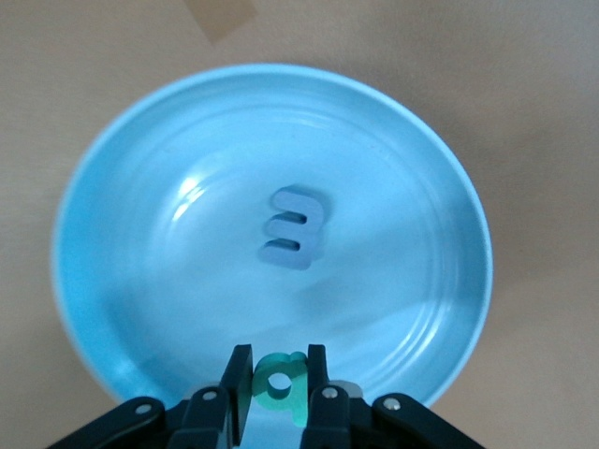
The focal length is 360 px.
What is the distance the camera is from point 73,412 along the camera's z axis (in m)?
0.217

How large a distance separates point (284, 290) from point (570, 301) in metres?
0.152

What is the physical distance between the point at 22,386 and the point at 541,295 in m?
0.297

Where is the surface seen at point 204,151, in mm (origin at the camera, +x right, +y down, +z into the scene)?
(-44, -35, 162)

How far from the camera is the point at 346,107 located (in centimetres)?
14.8

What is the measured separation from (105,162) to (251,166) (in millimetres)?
61

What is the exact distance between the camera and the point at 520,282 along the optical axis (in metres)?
0.188

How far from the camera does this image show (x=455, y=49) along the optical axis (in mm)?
154

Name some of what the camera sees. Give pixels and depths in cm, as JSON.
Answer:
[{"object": "blue plate", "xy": [169, 281], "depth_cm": 18.3}]

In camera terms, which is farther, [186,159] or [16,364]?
[16,364]

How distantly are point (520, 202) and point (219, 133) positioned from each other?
5.76 inches

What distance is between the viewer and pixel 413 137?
14.5 centimetres

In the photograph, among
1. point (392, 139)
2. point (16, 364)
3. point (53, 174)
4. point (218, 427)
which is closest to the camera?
point (218, 427)

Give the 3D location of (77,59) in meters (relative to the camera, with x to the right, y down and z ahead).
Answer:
(-0.098, -0.074, 0.157)

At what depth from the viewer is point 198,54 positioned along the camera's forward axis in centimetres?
15.6

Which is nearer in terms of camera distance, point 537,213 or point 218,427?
point 218,427

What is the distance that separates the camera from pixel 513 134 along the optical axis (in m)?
0.165

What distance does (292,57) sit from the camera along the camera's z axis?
15.6cm
